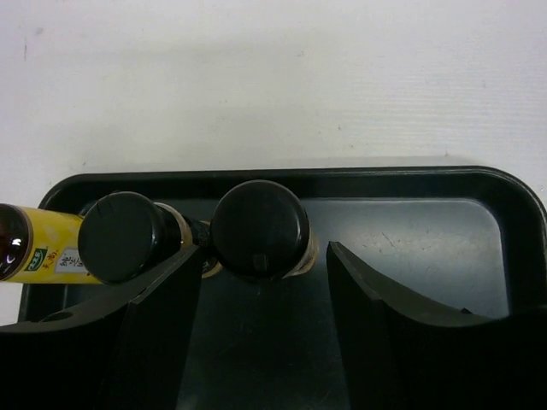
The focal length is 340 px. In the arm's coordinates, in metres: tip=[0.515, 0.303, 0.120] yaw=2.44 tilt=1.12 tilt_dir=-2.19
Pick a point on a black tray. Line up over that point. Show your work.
Black tray: pixel (456, 232)
Spot straight below the gripper: (263, 251)
Error right in the picture ≈ 0.112 m
Error up in the picture ≈ 0.018 m
Picture right, in the arm's axes = (cos(yaw), sin(yaw)) = (cos(2.44), sin(2.44)) = (-0.764, 0.645)
Picture up, in the arm's axes = (-sin(yaw), cos(yaw)) = (-0.645, -0.764)
Move = error right × picture right + error up × picture up = 0.112 × (-0.764, 0.645) + 0.018 × (-0.645, -0.764) = (-0.097, 0.058) m
Goal = tip + move = (0.515, 0.303) + (-0.097, 0.058) = (0.418, 0.361) m
Distance to move = √((-0.097)² + 0.058²) = 0.113 m
Lined up already (within 0.02 m)? 0.113 ≥ 0.02, so no
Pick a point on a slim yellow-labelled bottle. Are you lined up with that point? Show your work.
Slim yellow-labelled bottle: pixel (38, 238)
Spot straight below the gripper: (263, 251)
Error right in the picture ≈ -0.107 m
Error up in the picture ≈ 0.007 m
Picture right, in the arm's axes = (cos(yaw), sin(yaw)) = (cos(2.44), sin(2.44)) = (-0.764, 0.645)
Picture up, in the arm's axes = (-sin(yaw), cos(yaw)) = (-0.645, -0.764)
Move = error right × picture right + error up × picture up = -0.107 × (-0.764, 0.645) + 0.007 × (-0.645, -0.764) = (0.077, -0.074) m
Goal = tip + move = (0.515, 0.303) + (0.077, -0.074) = (0.592, 0.229) m
Distance to move = √(0.077² + (-0.074)²) = 0.107 m
Lined up (within 0.02 m)? 0.107 ≥ 0.02, so no
